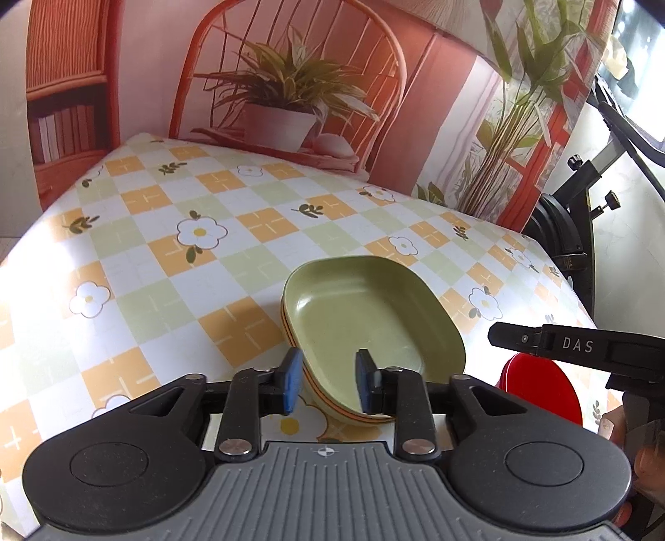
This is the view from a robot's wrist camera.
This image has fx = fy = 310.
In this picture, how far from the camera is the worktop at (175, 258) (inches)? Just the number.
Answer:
10.3
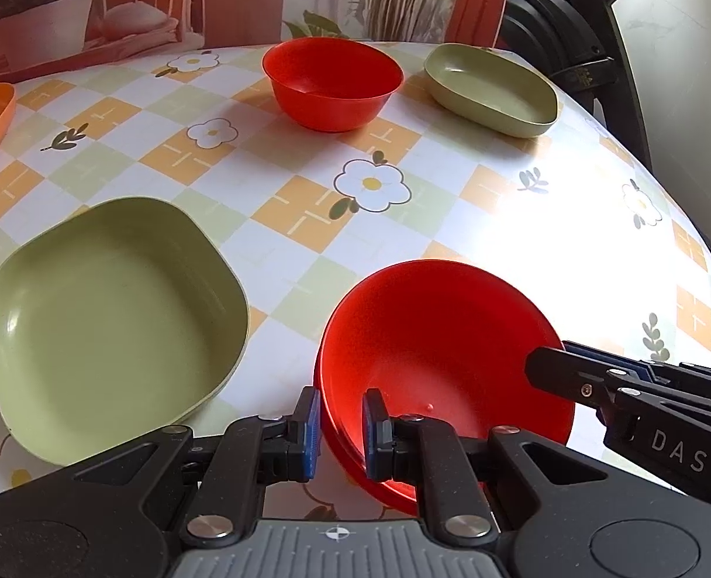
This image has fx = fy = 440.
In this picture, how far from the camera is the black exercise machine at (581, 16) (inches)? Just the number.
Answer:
22.3
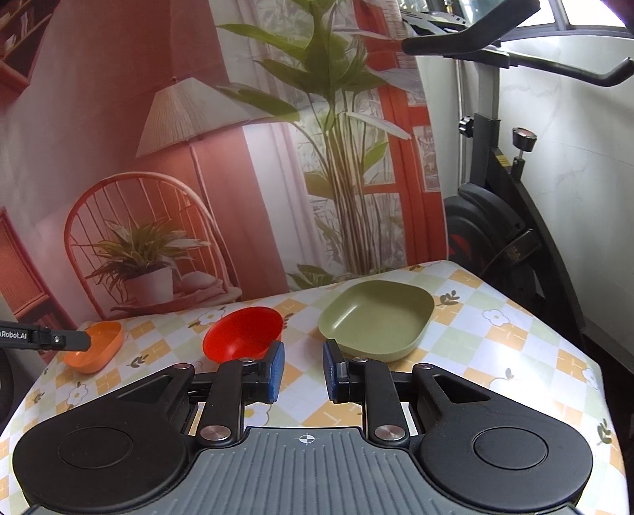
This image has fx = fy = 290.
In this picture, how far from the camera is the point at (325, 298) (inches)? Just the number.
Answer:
20.2
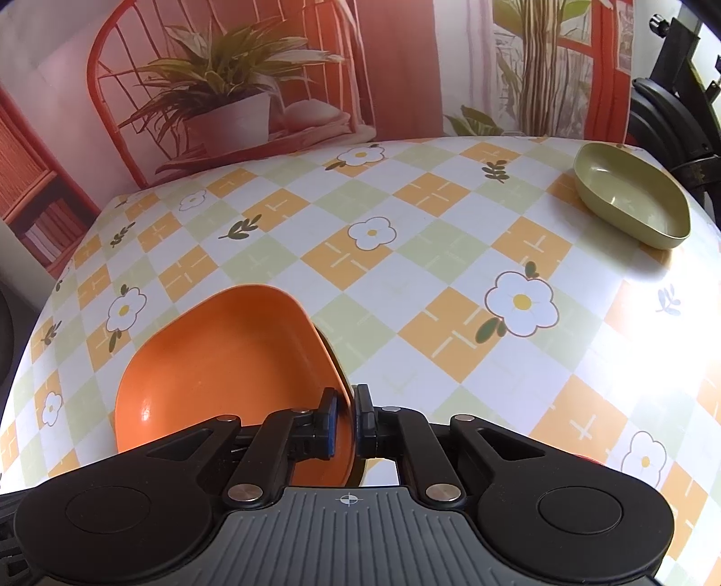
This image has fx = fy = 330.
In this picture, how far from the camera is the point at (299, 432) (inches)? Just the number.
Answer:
3.6
